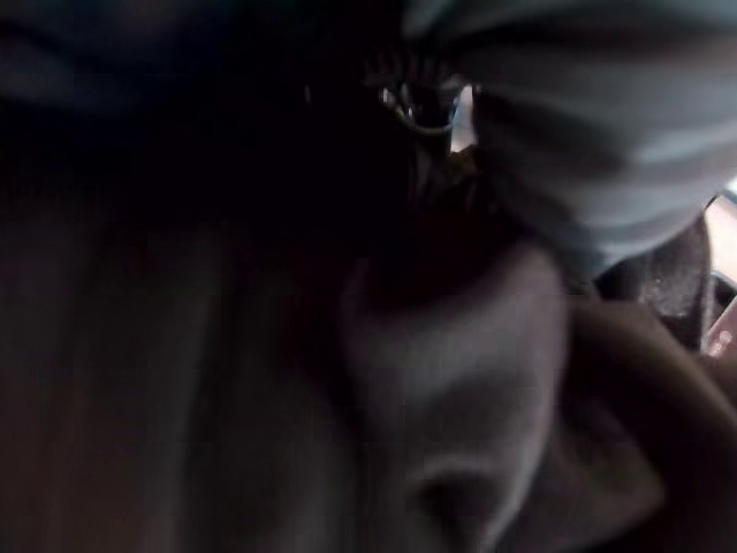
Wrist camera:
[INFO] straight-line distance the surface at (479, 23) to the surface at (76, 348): 0.09 metres.
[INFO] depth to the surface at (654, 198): 0.07 metres.
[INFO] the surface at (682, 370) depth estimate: 0.07 metres.
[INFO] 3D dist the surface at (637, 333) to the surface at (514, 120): 0.05 metres.
